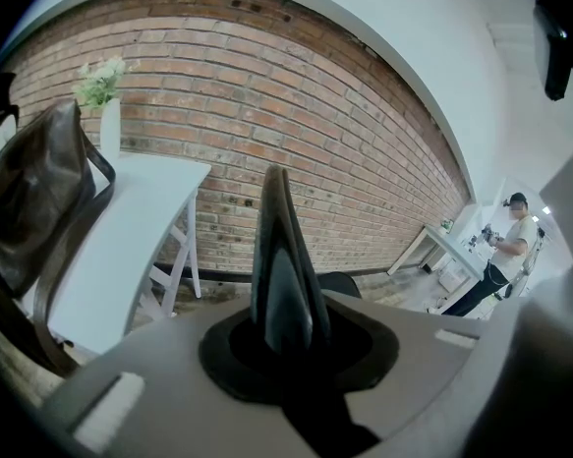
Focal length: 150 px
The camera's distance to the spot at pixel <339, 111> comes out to 47.7 centimeters.
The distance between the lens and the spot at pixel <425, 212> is 107.5 centimeters.
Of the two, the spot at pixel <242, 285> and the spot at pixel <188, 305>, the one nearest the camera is the spot at pixel <188, 305>.
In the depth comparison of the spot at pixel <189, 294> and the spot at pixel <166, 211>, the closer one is the spot at pixel <166, 211>.
